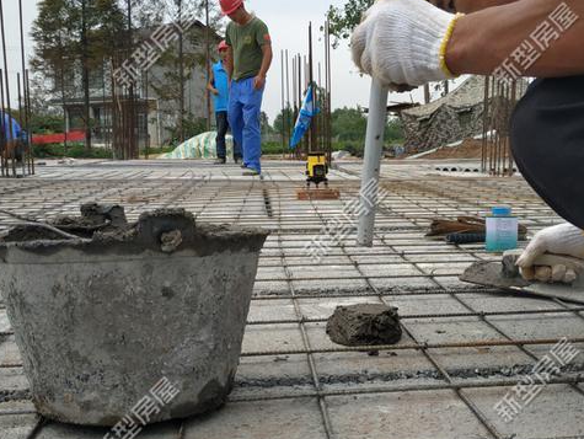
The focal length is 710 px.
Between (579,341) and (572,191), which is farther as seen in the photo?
(579,341)

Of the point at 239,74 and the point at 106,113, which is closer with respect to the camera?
the point at 239,74

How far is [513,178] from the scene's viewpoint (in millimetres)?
6886

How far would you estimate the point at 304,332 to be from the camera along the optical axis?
174cm

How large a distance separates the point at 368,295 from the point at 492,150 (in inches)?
263

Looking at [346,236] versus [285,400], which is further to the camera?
[346,236]

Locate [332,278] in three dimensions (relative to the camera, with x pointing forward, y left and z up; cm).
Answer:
(236, -14, -20)

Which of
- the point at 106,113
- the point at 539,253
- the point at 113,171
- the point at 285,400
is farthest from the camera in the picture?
the point at 106,113

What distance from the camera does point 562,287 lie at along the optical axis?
1970 mm

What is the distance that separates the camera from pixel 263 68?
6.29m

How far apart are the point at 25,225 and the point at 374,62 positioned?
0.67 m

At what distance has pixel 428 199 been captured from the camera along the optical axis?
4811 mm

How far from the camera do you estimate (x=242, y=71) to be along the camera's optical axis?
21.3 feet

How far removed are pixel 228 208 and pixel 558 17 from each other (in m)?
3.25

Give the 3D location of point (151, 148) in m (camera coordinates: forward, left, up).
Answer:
(25.25, 4.81, 2.46)

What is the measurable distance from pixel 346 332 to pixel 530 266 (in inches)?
26.7

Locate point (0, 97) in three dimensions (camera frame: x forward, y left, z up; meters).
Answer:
(7.06, 2.74, 1.15)

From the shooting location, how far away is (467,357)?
1.51m

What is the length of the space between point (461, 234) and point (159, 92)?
712 inches

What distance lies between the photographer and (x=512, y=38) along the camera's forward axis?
1.10 meters

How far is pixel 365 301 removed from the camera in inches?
81.7

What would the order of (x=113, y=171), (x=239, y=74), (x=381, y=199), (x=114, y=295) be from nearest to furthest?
(x=114, y=295), (x=381, y=199), (x=239, y=74), (x=113, y=171)

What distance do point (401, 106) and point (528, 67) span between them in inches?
165
